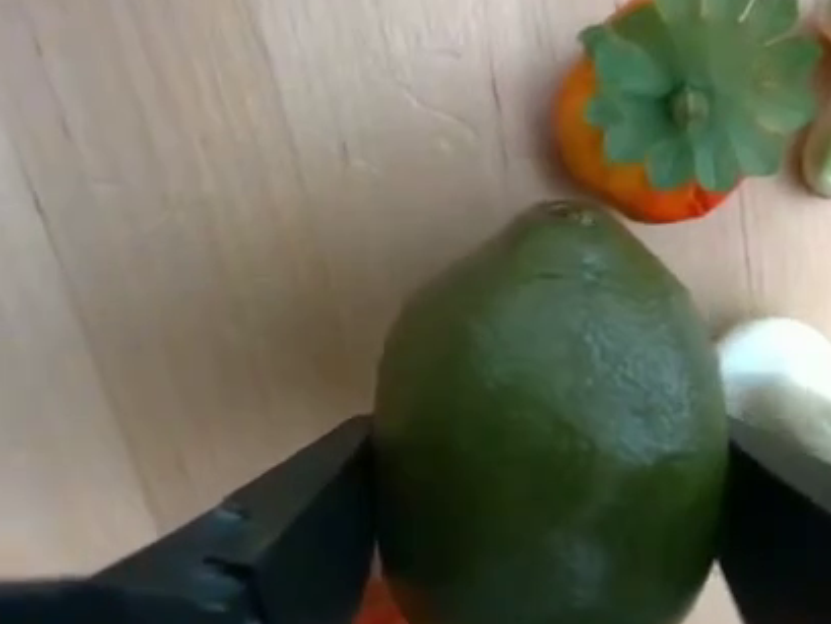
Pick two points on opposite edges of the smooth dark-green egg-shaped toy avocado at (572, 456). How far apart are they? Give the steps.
Real size ≈ 4.6 cm
Opposite edges: (374, 437), (726, 472)
Apparent size = √((726 - 374)² + (472 - 437)²) = 354 px
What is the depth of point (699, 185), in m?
0.09
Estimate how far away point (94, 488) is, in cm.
12.9
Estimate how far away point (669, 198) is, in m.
0.10
